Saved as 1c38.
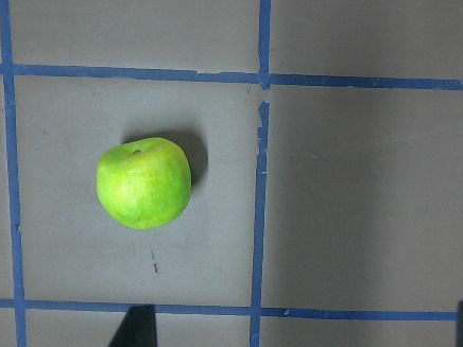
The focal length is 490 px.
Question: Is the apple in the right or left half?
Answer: left

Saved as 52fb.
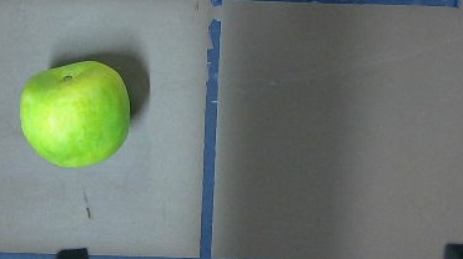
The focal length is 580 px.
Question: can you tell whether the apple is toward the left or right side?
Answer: left

